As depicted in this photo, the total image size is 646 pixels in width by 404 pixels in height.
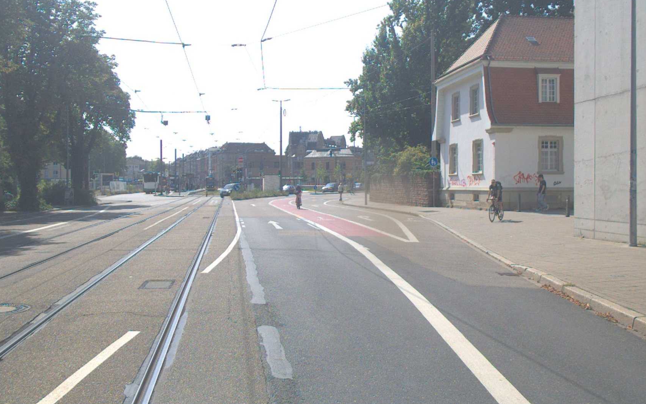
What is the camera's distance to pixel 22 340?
599 centimetres

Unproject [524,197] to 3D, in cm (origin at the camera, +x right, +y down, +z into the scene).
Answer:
(1095, -23, 3352)

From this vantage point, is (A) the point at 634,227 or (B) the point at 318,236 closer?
(A) the point at 634,227

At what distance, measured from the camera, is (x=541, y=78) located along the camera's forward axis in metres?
33.8

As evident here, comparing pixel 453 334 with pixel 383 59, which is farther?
pixel 383 59

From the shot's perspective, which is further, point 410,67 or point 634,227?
point 410,67

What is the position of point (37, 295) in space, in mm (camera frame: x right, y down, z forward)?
(-3863, 1200, 8281)

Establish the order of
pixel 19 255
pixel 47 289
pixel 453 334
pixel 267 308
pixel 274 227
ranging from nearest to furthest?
pixel 453 334 < pixel 267 308 < pixel 47 289 < pixel 19 255 < pixel 274 227

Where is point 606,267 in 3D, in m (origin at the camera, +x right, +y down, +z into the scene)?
(5.33, 1.18, 11.68)

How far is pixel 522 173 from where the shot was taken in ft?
110

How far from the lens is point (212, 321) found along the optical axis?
675 centimetres

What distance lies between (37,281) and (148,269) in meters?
1.93

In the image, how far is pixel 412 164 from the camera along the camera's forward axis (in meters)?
46.4

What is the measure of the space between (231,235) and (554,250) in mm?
8694

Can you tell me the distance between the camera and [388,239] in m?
18.1

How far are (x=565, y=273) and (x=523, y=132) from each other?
2366cm

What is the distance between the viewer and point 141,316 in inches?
279

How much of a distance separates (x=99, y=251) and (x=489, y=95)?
2525 cm

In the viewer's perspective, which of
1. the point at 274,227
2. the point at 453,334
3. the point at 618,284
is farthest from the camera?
the point at 274,227

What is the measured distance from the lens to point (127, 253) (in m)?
13.3

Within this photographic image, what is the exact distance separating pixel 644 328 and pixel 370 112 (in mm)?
48105

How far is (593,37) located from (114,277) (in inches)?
579

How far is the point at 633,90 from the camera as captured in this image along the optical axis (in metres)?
15.4
